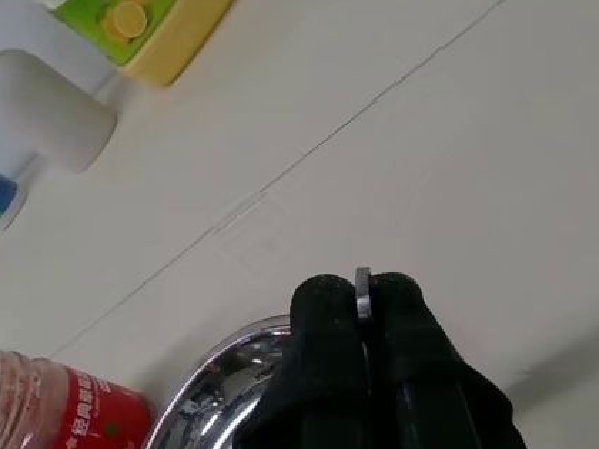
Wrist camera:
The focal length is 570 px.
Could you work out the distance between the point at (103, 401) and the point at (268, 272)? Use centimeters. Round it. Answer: 10
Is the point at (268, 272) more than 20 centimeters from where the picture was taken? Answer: yes
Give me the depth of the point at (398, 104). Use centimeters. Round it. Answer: 28
